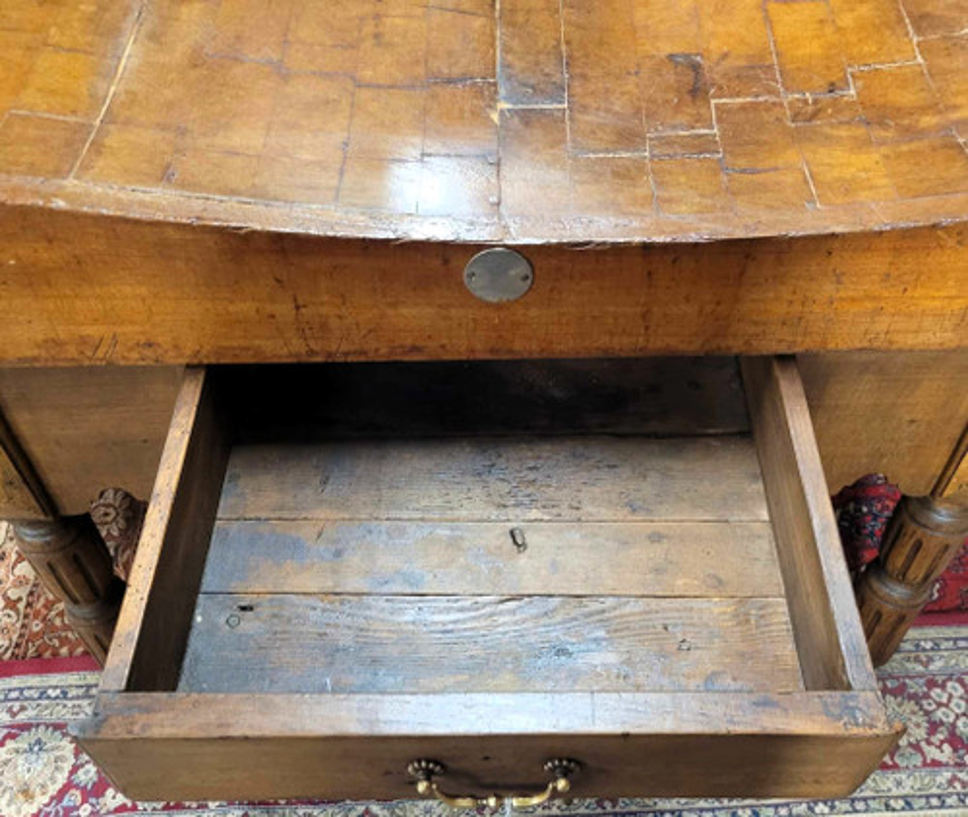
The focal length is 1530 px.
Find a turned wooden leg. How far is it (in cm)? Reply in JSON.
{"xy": [76, 574], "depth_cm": 128.7}
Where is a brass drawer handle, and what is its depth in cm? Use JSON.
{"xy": [492, 800], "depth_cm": 95.6}
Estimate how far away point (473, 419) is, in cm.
117.6
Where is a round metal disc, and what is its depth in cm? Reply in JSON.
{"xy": [498, 275], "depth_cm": 96.4}
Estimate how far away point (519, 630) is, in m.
1.048
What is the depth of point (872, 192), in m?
0.979
